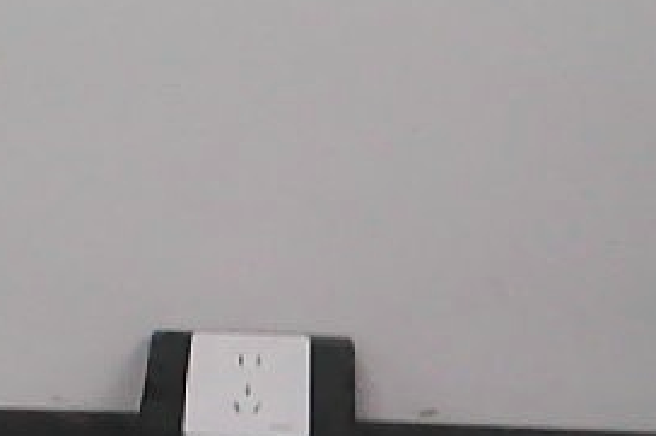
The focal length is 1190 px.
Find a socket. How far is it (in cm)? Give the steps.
Position in the image: (247, 379)
Edges: (187, 385), (310, 388)
Size in pixels = sqrt((310 - 187)^2 + (388 - 385)^2) = 123 px
Real size: about 8.5 cm
Depth = focal length * real size / size in pixels = 1190 * 8.5 / 123 = 82.2 cm
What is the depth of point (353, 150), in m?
0.826
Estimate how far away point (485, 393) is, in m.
0.872
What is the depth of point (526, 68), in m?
0.803
